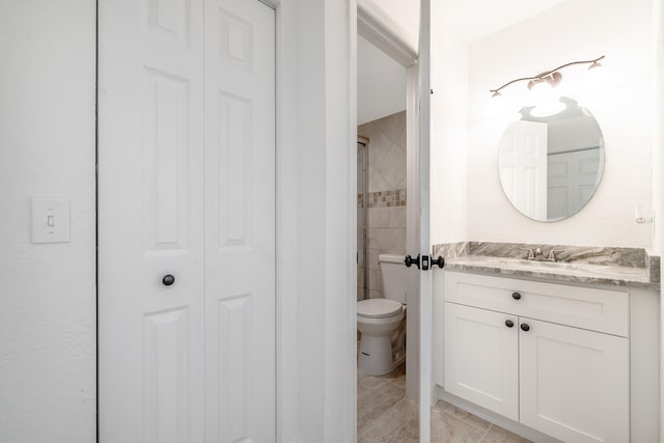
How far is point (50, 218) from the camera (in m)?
0.696
